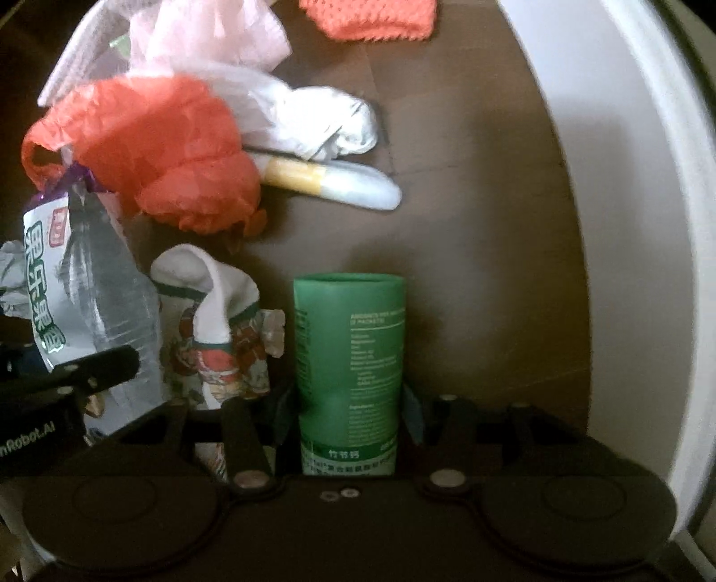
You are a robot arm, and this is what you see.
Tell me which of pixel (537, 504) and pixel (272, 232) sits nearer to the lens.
pixel (537, 504)
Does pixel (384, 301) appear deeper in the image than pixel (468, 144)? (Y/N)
N.
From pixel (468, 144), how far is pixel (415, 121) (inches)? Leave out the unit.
1.4
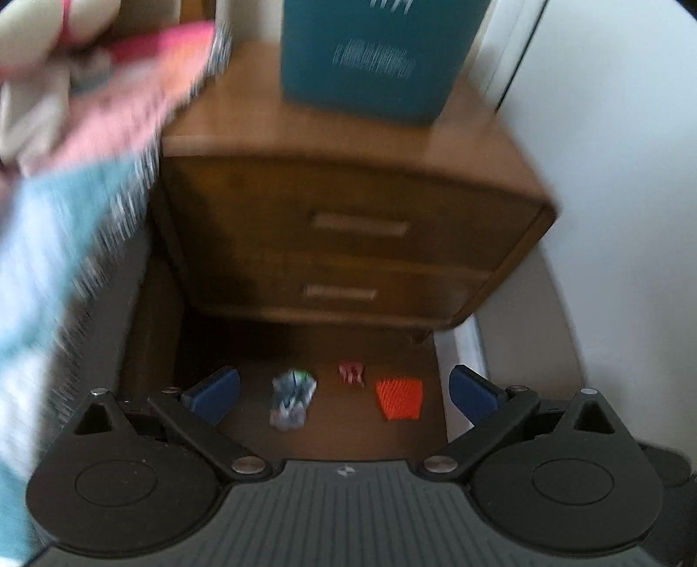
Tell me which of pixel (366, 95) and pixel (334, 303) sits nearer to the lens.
pixel (366, 95)
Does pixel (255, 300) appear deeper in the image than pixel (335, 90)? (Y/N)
Y.
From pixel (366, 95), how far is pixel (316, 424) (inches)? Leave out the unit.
21.9
